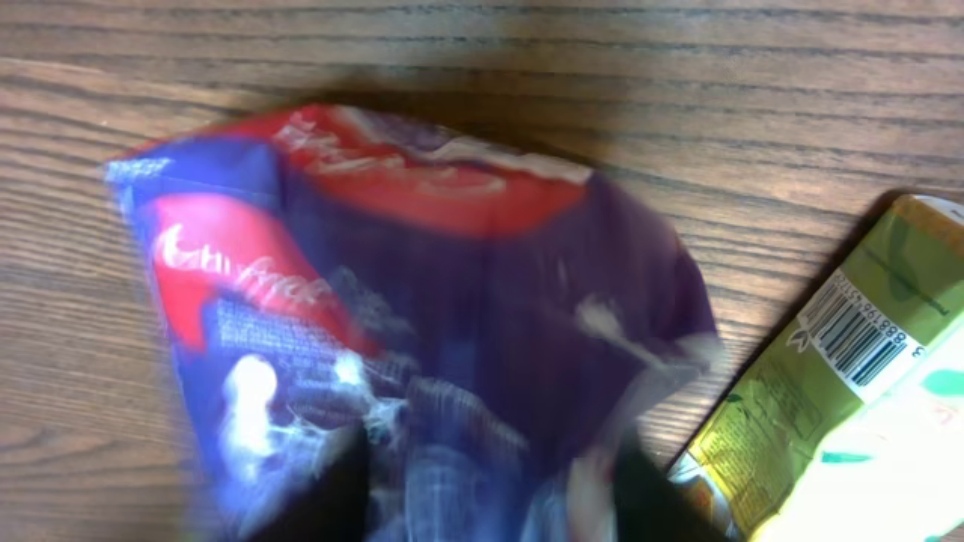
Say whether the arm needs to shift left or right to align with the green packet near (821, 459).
Right
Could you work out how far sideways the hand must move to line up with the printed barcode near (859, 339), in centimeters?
Right: 9.5 cm
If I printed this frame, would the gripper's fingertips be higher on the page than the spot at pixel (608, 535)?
Yes
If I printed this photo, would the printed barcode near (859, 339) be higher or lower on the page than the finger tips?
Higher
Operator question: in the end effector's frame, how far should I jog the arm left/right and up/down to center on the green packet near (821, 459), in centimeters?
Right: 9.3 cm and down: 3.2 cm
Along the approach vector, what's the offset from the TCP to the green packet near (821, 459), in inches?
Approximately 1.0 in
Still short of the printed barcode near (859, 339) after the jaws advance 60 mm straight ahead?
No
